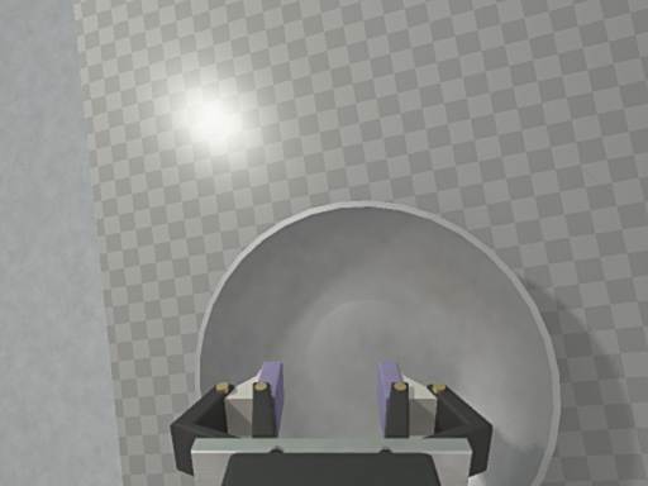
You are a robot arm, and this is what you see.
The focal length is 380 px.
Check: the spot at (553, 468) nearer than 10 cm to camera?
nope
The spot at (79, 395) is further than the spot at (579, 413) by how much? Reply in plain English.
The gap is 112.3 cm.
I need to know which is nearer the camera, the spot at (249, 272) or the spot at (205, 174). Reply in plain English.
That's the spot at (249, 272).
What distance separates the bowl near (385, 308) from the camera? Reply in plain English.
Close to 23.0 cm.
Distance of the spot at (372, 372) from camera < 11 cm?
nope
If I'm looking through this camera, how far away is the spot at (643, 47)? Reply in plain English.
It's roughly 21.0 cm from the lens.
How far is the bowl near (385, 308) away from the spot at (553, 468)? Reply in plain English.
About 12.5 cm apart.
